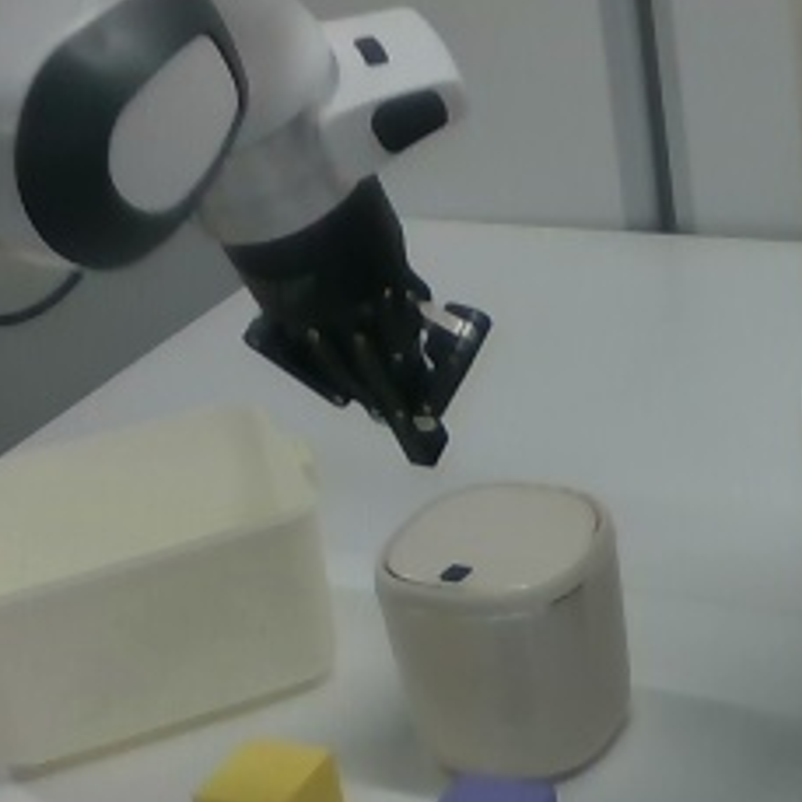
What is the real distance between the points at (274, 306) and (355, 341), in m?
0.046
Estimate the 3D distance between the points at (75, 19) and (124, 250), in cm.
8.4
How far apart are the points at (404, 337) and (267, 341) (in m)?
0.080
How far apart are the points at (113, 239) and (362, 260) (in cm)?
16.0
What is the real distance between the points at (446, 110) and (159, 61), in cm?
15.8
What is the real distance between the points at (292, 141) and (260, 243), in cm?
6.3
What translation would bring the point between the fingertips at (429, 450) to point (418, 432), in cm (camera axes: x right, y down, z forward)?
-0.3, -0.6, -2.4
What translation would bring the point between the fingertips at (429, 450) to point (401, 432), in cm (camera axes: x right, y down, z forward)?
-1.2, -0.6, -2.3
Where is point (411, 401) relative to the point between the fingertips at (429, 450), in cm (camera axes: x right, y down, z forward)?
-0.4, -1.8, -4.9
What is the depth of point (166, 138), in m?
0.781
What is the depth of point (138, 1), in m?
0.774
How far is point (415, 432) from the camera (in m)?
1.033
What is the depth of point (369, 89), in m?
0.875
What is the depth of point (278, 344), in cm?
100.8
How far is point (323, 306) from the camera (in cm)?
93.2
